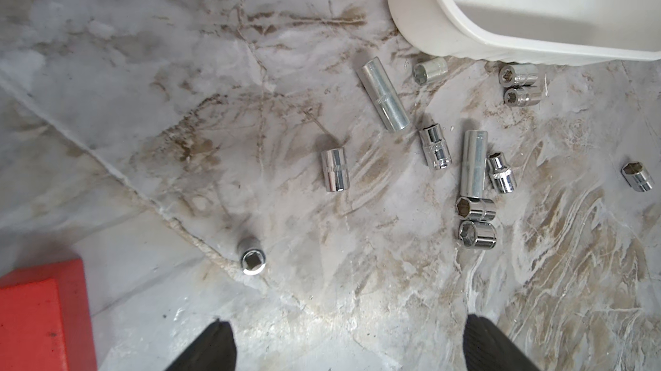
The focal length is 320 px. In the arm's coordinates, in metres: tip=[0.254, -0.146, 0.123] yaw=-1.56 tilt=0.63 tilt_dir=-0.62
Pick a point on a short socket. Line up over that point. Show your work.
Short socket: at (436, 149)
Where the gripper would land: (278, 247)
Gap right in the image ≈ 0.106 m
Gap up in the image ≈ 0.057 m
Image right, in the arm's axes = (cos(yaw), sin(yaw)) = (cos(-1.56), sin(-1.56)) = (0.011, -1.000)
Image up, in the arm's axes = (-sin(yaw), cos(yaw)) = (1.000, 0.011)
Move = gap right * image right + gap up * image up = 0.106 * (0.011, -1.000) + 0.057 * (1.000, 0.011) = (0.058, -0.105) m
Goal = tip + move = (0.254, -0.146) + (0.058, -0.105) = (0.312, -0.251) m
Distance to move = sqrt(0.058^2 + (-0.105)^2) = 0.120 m
Lined up before moving (within 0.02 m)? 0.120 >= 0.02, so no
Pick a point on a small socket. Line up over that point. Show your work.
Small socket: at (474, 209)
Where the gripper would land: (278, 247)
Gap right in the image ≈ 0.138 m
Gap up in the image ≈ 0.017 m
Image right, in the arm's axes = (cos(yaw), sin(yaw)) = (cos(-1.56), sin(-1.56)) = (0.011, -1.000)
Image up, in the arm's axes = (-sin(yaw), cos(yaw)) = (1.000, 0.011)
Move = gap right * image right + gap up * image up = 0.138 * (0.011, -1.000) + 0.017 * (1.000, 0.011) = (0.019, -0.138) m
Goal = tip + move = (0.254, -0.146) + (0.019, -0.138) = (0.273, -0.284) m
Distance to move = sqrt(0.019^2 + (-0.138)^2) = 0.139 m
Lined up before moving (within 0.02 m)? 0.139 >= 0.02, so no
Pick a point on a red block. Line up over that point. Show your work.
Red block: at (30, 310)
Where the gripper would land: (278, 247)
Gap right in the image ≈ -0.108 m
Gap up in the image ≈ -0.009 m
Image right, in the arm's axes = (cos(yaw), sin(yaw)) = (cos(-1.56), sin(-1.56)) = (0.011, -1.000)
Image up, in the arm's axes = (-sin(yaw), cos(yaw)) = (1.000, 0.011)
Move = gap right * image right + gap up * image up = -0.108 * (0.011, -1.000) + (-0.009) * (1.000, 0.011) = (-0.010, 0.108) m
Goal = tip + move = (0.254, -0.146) + (-0.010, 0.108) = (0.244, -0.038) m
Distance to move = sqrt((-0.010)^2 + 0.108^2) = 0.108 m
Lined up before moving (within 0.02 m)? 0.108 >= 0.02, so no
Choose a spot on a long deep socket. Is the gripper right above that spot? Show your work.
Long deep socket: at (474, 137)
Where the gripper would land: (278, 247)
Gap right in the image ≈ 0.143 m
Gap up in the image ≈ 0.065 m
Image right, in the arm's axes = (cos(yaw), sin(yaw)) = (cos(-1.56), sin(-1.56)) = (0.011, -1.000)
Image up, in the arm's axes = (-sin(yaw), cos(yaw)) = (1.000, 0.011)
Move = gap right * image right + gap up * image up = 0.143 * (0.011, -1.000) + 0.065 * (1.000, 0.011) = (0.067, -0.142) m
Goal = tip + move = (0.254, -0.146) + (0.067, -0.142) = (0.321, -0.288) m
Distance to move = sqrt(0.067^2 + (-0.142)^2) = 0.157 m
Lined up (within 0.02 m)? 0.157 >= 0.02, so no
